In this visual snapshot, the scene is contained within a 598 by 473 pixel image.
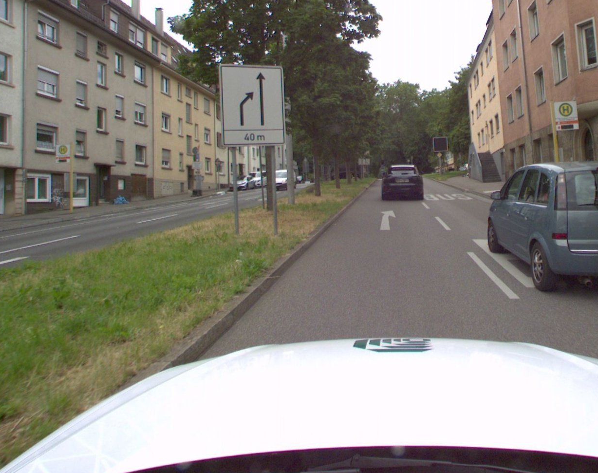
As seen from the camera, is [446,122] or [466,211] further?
[446,122]

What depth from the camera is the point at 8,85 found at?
82.0ft

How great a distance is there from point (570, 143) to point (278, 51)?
36.8ft

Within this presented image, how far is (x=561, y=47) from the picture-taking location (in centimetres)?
1507

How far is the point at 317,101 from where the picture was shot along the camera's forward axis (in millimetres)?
20886

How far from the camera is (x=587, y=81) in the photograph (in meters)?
13.2

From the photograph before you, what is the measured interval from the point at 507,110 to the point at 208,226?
63.8ft

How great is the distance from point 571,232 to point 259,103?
22.2ft

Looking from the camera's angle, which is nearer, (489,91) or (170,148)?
(489,91)

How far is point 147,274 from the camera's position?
6316mm

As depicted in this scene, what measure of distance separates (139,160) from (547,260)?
118 feet

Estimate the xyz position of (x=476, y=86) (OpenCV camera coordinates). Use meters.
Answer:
(16.36, -13.45, 40.04)

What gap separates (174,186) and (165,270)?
36346 millimetres

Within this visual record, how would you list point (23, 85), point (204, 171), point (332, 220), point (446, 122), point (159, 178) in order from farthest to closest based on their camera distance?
point (446, 122) → point (204, 171) → point (159, 178) → point (23, 85) → point (332, 220)

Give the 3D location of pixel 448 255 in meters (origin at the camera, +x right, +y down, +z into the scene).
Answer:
(2.54, 0.32, 7.83)

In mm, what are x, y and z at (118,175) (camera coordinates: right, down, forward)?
(-11647, -4226, 33962)

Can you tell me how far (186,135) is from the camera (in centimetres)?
4404

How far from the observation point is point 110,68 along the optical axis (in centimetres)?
3273

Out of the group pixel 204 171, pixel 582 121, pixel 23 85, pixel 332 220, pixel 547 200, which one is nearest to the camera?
pixel 547 200

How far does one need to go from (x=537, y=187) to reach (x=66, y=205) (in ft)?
79.3

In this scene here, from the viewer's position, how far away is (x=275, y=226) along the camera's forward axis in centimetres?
1123

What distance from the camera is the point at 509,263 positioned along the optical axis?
6975 mm

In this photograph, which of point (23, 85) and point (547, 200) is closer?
point (547, 200)
